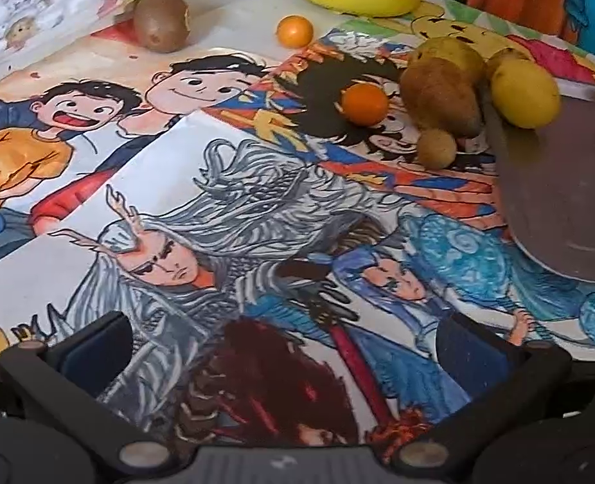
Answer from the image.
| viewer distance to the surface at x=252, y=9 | 19.9 in. |
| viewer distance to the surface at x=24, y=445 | 2.3 in. |
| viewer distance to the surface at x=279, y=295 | 7.8 in. |
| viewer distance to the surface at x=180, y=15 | 14.6 in. |
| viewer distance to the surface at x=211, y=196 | 9.5 in. |
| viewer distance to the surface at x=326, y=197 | 10.2 in. |
